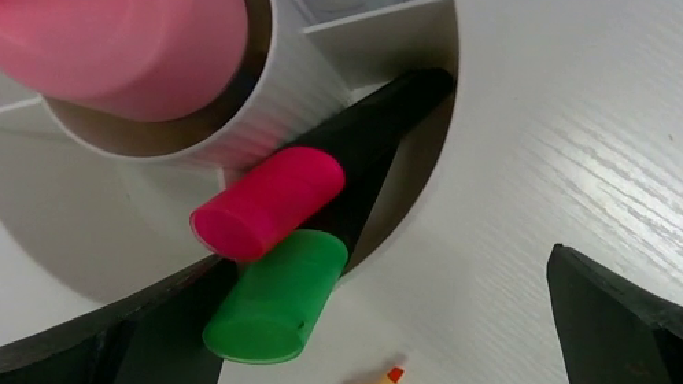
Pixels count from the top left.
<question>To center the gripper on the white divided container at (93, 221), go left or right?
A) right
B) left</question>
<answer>B</answer>
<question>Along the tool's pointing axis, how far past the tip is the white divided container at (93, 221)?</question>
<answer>2.0 centimetres</answer>
